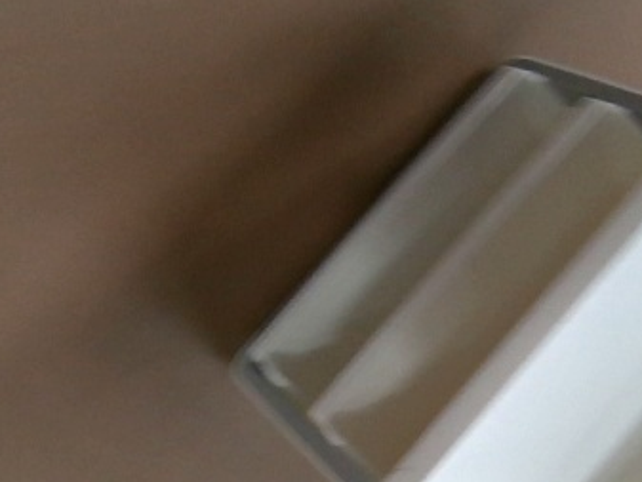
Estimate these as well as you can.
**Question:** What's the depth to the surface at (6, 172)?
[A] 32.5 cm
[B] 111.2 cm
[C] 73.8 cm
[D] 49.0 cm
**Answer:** [A]

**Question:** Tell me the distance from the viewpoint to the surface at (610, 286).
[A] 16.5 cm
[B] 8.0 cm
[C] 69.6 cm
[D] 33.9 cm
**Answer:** [D]

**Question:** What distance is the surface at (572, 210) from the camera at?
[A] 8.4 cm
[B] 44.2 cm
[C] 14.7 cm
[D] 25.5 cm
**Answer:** [B]

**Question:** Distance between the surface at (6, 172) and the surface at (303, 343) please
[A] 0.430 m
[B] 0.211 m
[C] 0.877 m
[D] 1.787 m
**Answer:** [B]

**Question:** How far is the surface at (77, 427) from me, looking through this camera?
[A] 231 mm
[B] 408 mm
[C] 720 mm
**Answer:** [B]

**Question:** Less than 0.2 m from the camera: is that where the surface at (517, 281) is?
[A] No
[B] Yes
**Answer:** [A]

